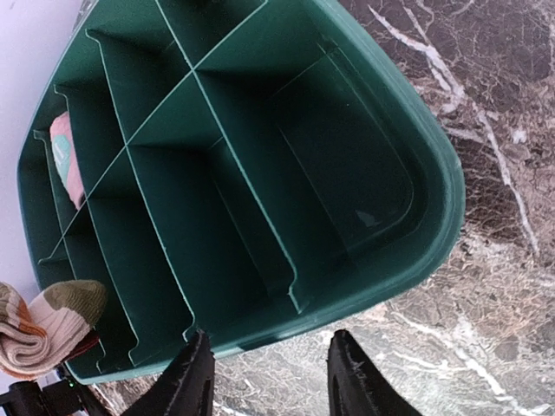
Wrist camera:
Operator: what in-plane offset gets the end effector aligned with the green bin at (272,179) in the wrist cam view
(in cm)
Robot: Right: 0.1 cm / up: 4.2 cm.
Operator: What forward advance puts the fingertips level with the knitted sock at (66,311)? (in cm)
Robot: Approximately 3.0 cm.
Operator: How far away along the pointing direction is the green bin from the gripper fingertips? (in cm)
Robot: Approximately 6.1 cm.
Operator: does the gripper need to shift left to line up with the knitted sock at (66,311)
Robot: Yes.
